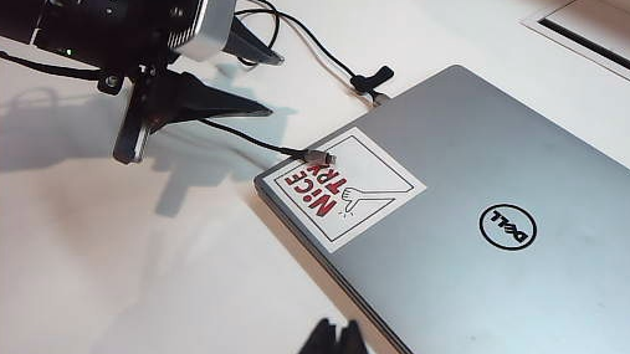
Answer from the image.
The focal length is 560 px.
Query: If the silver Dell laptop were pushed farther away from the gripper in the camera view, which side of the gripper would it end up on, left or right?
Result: right
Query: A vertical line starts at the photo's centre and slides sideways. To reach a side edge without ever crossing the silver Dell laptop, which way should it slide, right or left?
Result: left
